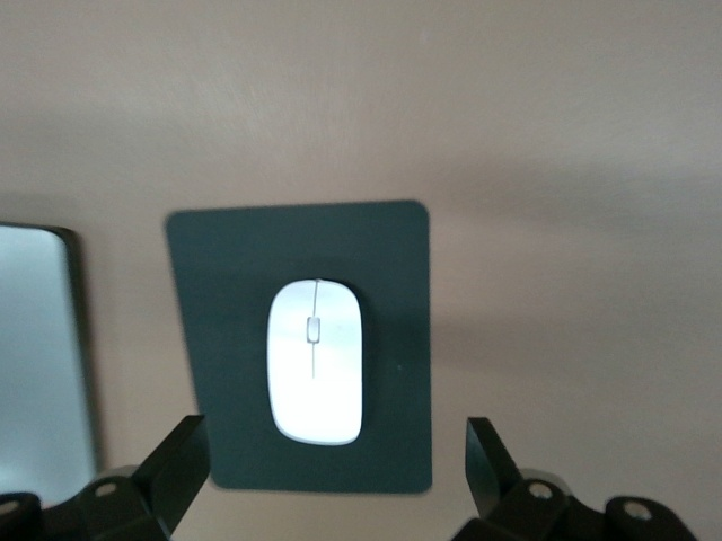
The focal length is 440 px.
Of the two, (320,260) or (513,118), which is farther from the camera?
(320,260)

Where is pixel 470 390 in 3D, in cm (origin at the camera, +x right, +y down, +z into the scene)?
(6.9, 7.5, 28.4)

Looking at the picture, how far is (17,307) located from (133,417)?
105mm

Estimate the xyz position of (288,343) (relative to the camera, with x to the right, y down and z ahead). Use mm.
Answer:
(-45, 40, 259)

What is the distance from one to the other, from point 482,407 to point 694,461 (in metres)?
0.144

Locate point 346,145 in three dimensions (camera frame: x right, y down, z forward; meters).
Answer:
(-0.010, -0.074, 0.248)

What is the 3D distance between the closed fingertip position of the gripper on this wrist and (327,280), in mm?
123

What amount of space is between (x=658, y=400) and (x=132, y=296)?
0.345 meters

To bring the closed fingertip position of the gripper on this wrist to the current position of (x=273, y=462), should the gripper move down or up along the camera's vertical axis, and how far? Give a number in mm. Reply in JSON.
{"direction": "down", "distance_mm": 72}

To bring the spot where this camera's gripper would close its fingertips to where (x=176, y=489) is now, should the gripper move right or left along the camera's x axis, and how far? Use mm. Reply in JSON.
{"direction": "left", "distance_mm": 44}

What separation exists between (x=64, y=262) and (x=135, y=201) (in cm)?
6.0

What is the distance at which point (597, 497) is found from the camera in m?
0.299

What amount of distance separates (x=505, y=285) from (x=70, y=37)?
288mm

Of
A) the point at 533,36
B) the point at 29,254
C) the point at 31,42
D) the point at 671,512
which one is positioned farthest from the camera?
the point at 29,254

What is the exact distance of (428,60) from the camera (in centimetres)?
23.3

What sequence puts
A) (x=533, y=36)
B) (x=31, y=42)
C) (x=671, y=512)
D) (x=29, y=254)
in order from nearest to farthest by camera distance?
(x=671, y=512) → (x=533, y=36) → (x=31, y=42) → (x=29, y=254)

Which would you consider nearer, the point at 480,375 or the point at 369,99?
the point at 369,99

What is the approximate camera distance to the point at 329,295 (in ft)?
0.842

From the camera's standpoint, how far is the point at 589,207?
247 millimetres

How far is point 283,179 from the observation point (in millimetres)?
256

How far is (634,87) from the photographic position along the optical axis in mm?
228

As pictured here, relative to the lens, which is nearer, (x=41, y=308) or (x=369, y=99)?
(x=369, y=99)

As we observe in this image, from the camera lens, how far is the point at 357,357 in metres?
0.262

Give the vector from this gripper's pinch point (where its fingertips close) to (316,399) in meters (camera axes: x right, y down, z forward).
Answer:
(-0.019, 0.014, 0.104)

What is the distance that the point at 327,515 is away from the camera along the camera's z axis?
12.66 inches

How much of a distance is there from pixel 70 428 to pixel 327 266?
0.221 m

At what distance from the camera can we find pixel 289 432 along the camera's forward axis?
0.278 m
